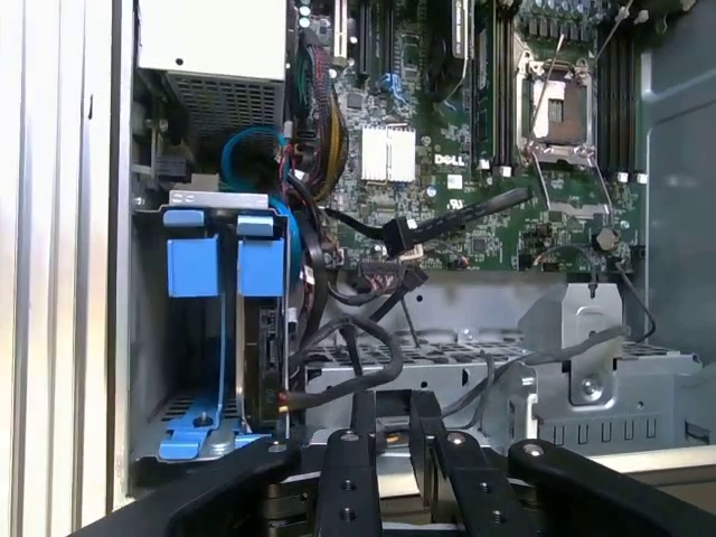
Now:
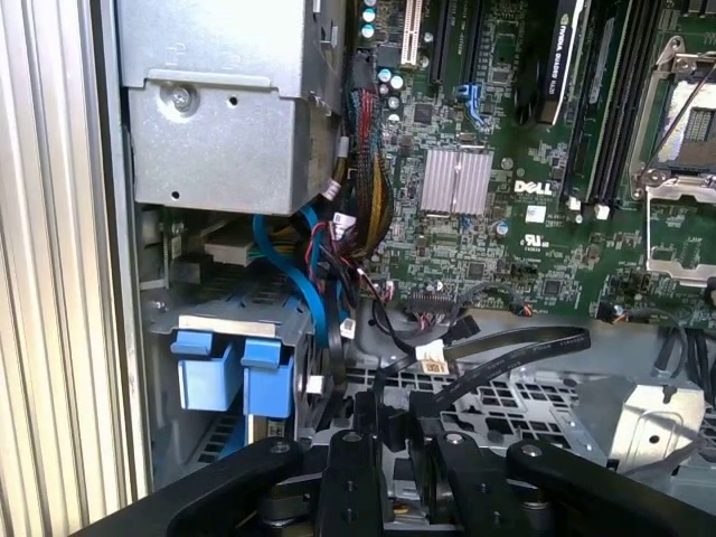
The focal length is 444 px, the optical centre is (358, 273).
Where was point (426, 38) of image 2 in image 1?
[352, 40]
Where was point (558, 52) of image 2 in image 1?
[458, 24]
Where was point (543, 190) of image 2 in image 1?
[457, 162]
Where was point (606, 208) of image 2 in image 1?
[508, 168]
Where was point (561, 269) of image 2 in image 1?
[482, 228]
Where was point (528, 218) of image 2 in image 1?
[450, 186]
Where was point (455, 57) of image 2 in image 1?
[375, 59]
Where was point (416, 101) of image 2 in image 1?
[347, 91]
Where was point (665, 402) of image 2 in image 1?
[591, 297]
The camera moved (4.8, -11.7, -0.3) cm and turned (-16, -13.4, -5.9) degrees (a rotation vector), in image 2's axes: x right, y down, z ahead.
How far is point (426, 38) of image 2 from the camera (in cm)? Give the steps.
Match in image 1: (352, 40)
Lens distortion: small
With the camera's turn undone = (352, 40) rotated by (16, 13.4, 5.9) degrees = (507, -158)
Disparity in y = -158 − 38 = -196 px
Pixels from centre = -158 − 273 = -431 px
Depth = (focal length × move down − pixels from centre × move ahead) / disparity = (444 × (-11.7) − (-431) × (-0.3)) / (-196) = (-5194.8 − 129.3) / (-196) = -5324.1 / (-196) = 27.2 cm
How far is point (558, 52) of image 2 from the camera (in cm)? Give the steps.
Match in image 1: (458, 24)
Lens distortion: small
With the camera's turn undone = (458, 24) rotated by (16, 13.4, 5.9) degrees = (663, -196)
Disparity in y = -196 − 52 = -248 px
Pixels from centre = -196 − 273 = -469 px
Depth = (focal length × move down − pixels from centre × move ahead) / disparity = (444 × (-11.7) − (-469) × (-0.3)) / (-248) = (-5194.8 − 140.7) / (-248) = -5335.5 / (-248) = 21.5 cm
